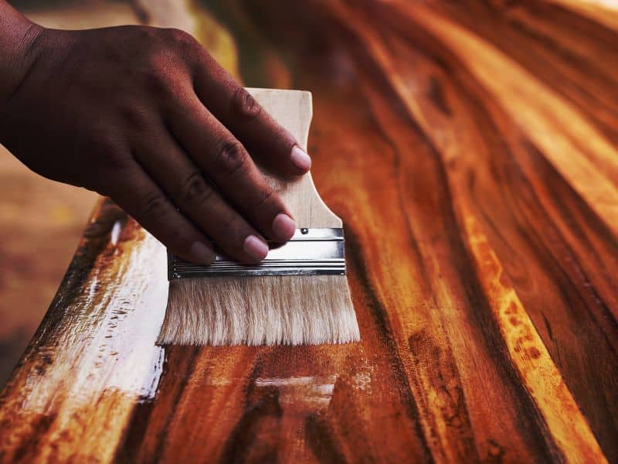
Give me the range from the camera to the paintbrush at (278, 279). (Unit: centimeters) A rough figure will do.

49 centimeters

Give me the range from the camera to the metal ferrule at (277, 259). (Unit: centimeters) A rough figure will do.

50 centimeters

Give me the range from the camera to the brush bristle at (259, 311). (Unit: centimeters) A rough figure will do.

48 centimeters

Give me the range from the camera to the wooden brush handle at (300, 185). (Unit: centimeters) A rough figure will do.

51 centimeters

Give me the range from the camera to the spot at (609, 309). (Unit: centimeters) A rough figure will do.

50 centimeters

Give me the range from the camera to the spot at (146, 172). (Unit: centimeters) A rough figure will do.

49 centimeters

